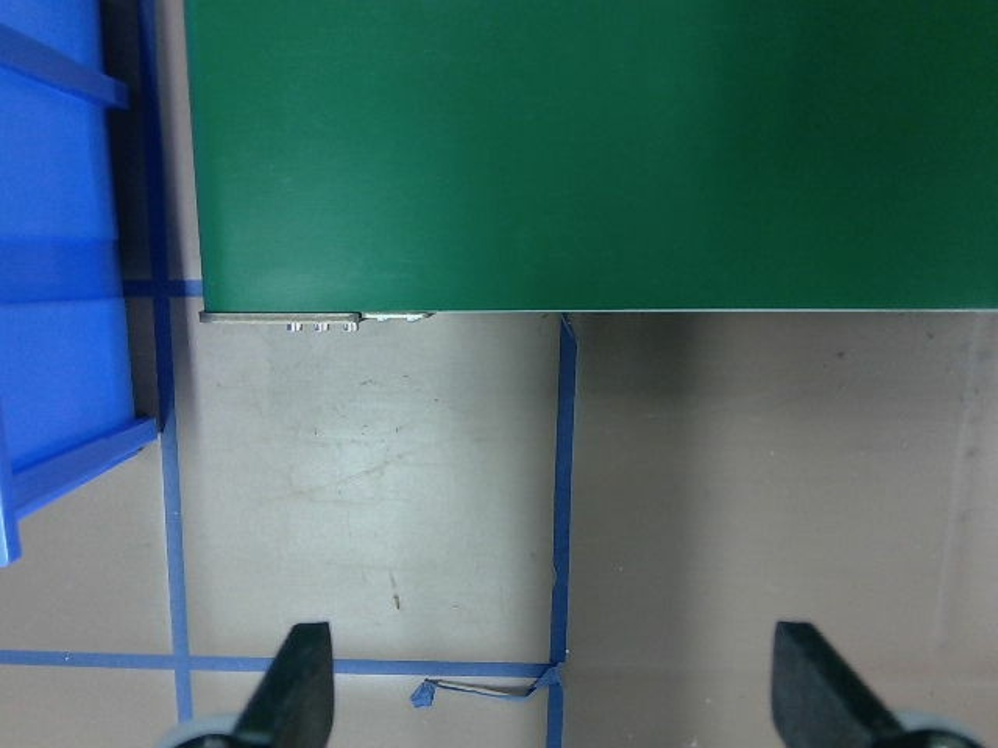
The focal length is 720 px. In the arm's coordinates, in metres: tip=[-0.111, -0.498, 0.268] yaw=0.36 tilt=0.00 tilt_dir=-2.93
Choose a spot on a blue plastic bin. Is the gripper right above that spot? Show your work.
Blue plastic bin: pixel (70, 424)
Going straight down, the gripper lands at: (529, 421)
Gap right in the picture ~ -0.234 m
Gap up in the picture ~ 0.015 m
Picture right, in the arm's axes = (cos(yaw), sin(yaw)) = (cos(0.36), sin(0.36)) = (0.936, 0.352)
Picture up, in the arm's axes = (-sin(yaw), cos(yaw)) = (-0.352, 0.936)
Move = gap right * picture right + gap up * picture up = -0.234 * (0.936, 0.352) + 0.015 * (-0.352, 0.936) = (-0.224, -0.068) m
Goal = tip + move = (-0.111, -0.498) + (-0.224, -0.068) = (-0.335, -0.566) m
Distance to move = sqrt((-0.224)**2 + (-0.068)**2) = 0.234 m
Lined up (within 0.02 m)? 0.234 >= 0.02, so no
